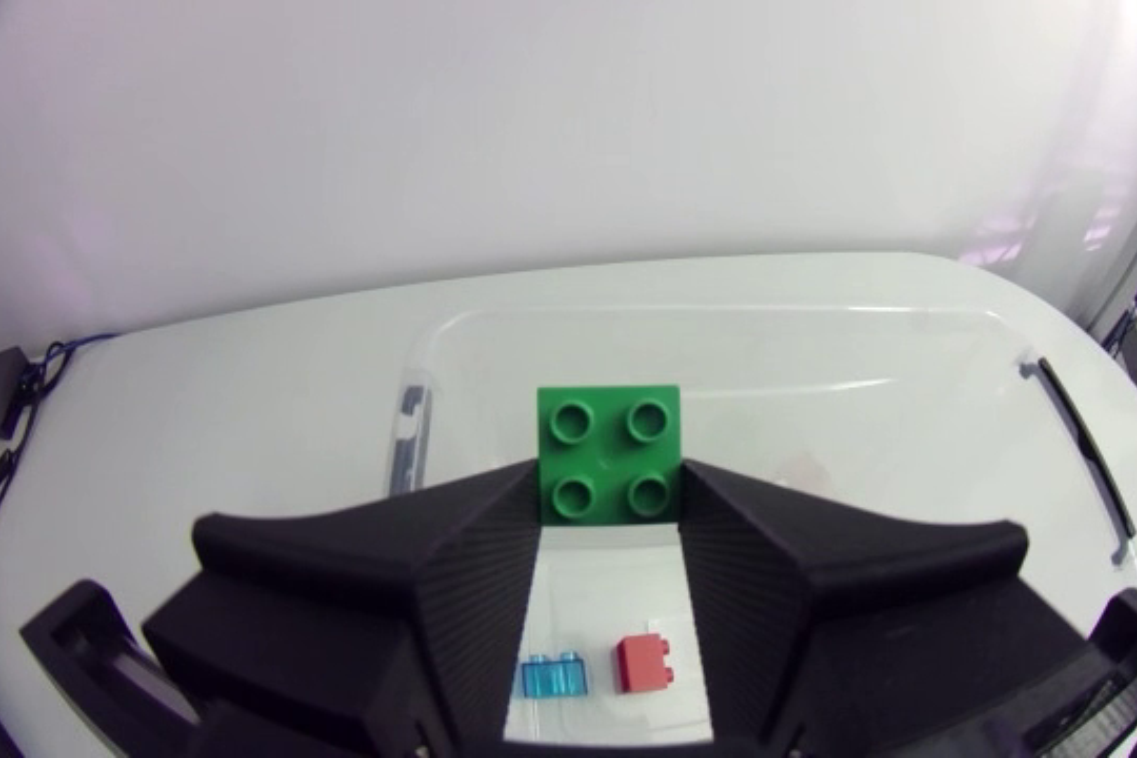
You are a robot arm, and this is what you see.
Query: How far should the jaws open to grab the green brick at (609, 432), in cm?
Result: 3.0cm
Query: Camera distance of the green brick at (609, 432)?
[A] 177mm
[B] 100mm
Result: B
